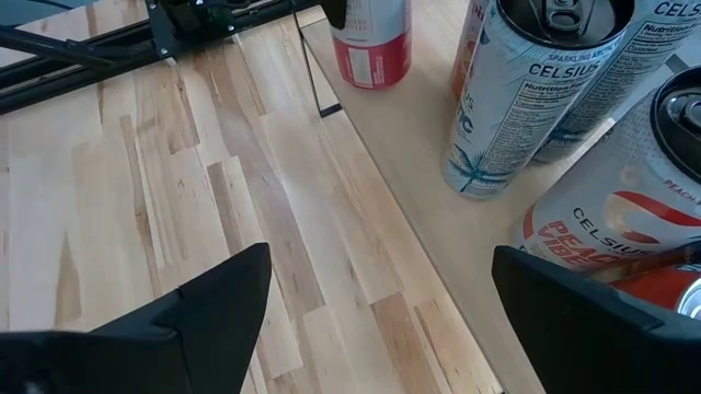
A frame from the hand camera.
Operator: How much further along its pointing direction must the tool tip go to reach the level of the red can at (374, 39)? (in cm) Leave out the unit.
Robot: 19.5
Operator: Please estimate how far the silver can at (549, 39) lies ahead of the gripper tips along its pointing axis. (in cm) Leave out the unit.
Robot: 5.8
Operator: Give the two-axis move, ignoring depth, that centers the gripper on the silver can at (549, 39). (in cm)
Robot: right: 6.6; up: 6.5
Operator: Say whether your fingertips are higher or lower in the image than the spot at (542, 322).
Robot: higher
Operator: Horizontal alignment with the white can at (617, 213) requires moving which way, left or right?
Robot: right
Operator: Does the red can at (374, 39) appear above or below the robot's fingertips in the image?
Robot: above
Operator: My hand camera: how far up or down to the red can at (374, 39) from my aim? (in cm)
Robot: up: 7.3
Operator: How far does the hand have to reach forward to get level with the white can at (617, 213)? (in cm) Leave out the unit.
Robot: 4.1
